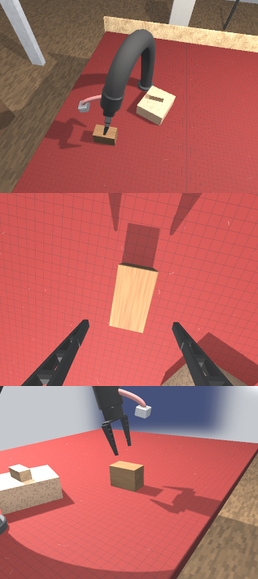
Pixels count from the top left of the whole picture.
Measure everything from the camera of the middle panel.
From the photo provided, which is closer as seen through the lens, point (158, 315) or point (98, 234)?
point (98, 234)

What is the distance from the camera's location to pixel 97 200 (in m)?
0.192

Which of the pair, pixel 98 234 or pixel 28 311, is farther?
pixel 28 311

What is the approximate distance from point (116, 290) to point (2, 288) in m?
0.287

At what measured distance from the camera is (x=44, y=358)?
0.300 metres

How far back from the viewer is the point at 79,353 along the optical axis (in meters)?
0.284

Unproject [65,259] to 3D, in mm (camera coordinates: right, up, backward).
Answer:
(-126, 59, -224)

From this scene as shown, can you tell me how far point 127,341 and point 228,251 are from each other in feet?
0.857

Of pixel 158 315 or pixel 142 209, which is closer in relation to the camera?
pixel 142 209

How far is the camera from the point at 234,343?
0.772 feet

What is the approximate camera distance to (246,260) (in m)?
0.193

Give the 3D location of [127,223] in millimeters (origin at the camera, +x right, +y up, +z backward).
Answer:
(-3, 115, -197)

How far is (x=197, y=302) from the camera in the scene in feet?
0.724

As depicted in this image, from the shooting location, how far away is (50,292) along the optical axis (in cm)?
24.7

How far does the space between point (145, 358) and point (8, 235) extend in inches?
15.39

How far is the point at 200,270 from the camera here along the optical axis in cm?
20.5

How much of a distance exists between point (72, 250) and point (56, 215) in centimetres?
6.4
